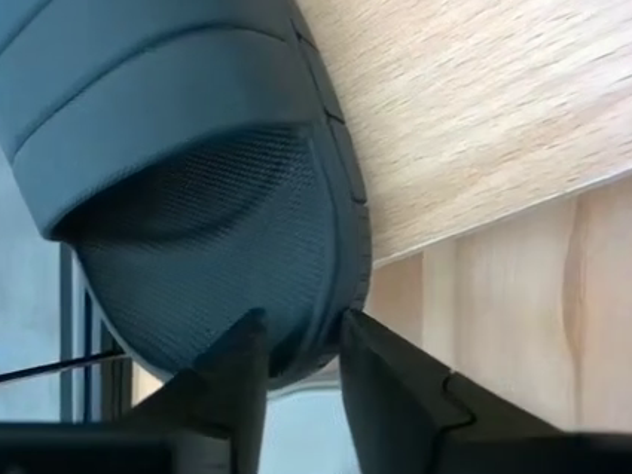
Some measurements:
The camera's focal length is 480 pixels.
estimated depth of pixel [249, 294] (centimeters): 12.5
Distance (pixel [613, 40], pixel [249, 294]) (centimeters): 10.3
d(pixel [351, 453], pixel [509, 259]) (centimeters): 8.2
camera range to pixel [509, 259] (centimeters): 16.1
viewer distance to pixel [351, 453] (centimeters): 16.3
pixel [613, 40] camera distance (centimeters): 11.5
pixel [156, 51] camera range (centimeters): 10.8
